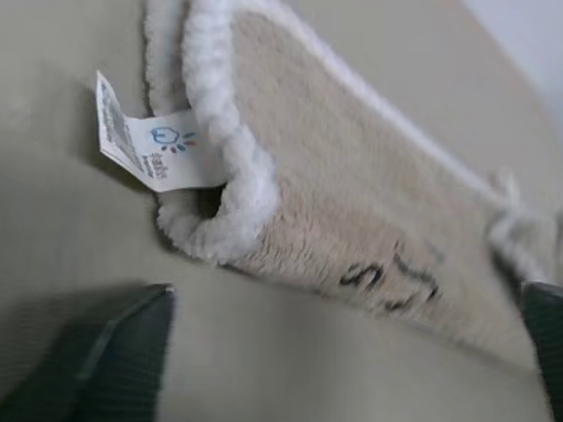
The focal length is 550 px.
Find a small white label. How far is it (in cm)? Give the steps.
Position in the image: (163, 149)
Edge pixels: (99, 120), (227, 173)
Span in the image = sqrt((227 - 99)^2 + (173 - 120)^2) = 139 px
True span ≈ 2.8 cm
Distance = focal length * true span / span in the image = 550 * 2.8 / 139 = 11.1 cm
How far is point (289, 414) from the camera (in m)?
0.128
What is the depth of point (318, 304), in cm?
15.0
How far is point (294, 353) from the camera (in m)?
0.136
